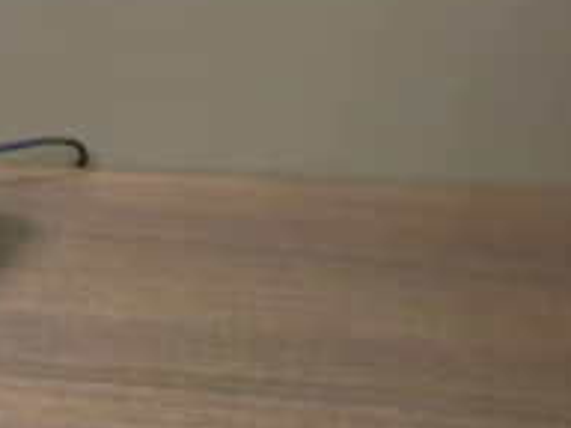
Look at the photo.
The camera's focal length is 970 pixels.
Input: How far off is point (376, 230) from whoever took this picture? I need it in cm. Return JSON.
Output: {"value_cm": 57.5}
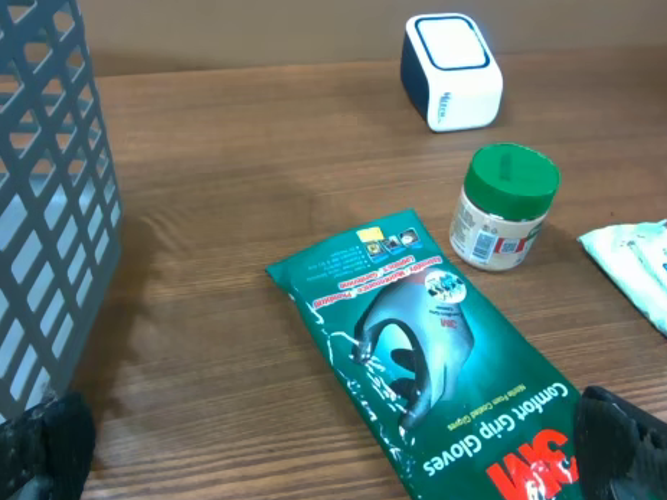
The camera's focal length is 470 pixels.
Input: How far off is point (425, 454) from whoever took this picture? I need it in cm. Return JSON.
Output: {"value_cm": 26.6}
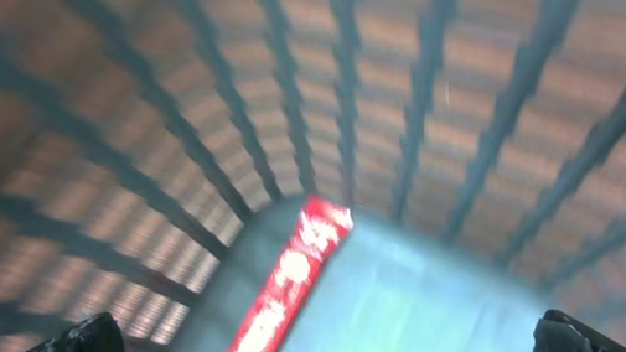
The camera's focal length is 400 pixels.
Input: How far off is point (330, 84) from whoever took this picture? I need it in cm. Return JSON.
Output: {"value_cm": 18.6}
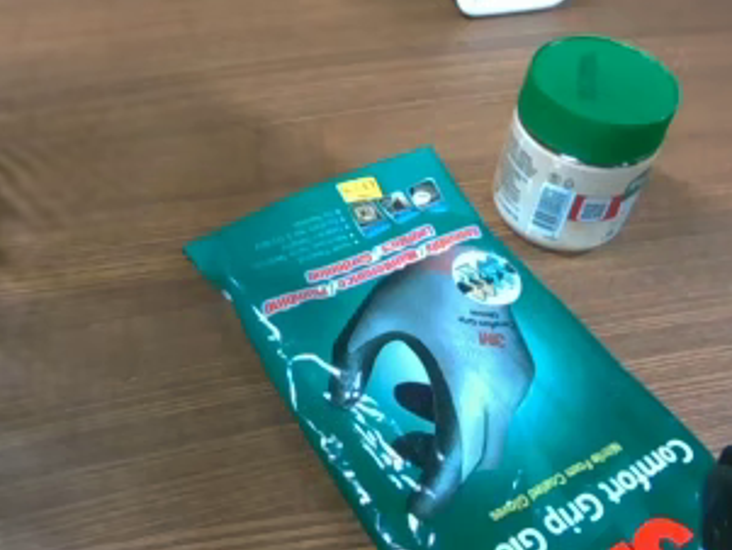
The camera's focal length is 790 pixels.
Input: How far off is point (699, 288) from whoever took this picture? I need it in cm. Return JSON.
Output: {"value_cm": 39.0}
